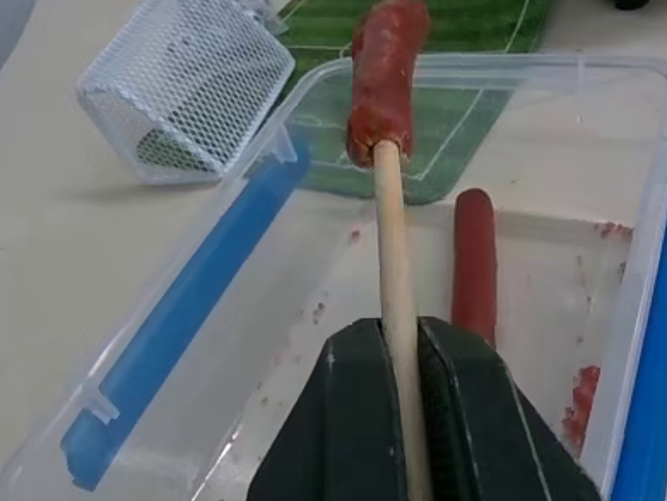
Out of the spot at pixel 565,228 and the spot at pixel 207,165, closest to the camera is the spot at pixel 565,228.
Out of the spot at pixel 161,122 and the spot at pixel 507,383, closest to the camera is the spot at pixel 507,383.
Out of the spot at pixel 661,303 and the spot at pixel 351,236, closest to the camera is the spot at pixel 661,303.
